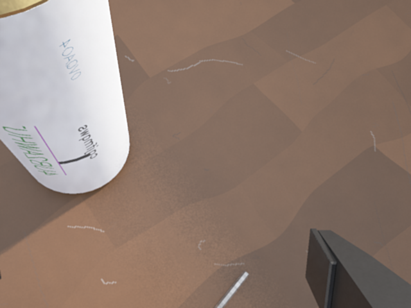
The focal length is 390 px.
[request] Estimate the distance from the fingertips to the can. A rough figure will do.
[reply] Close to 5 cm.
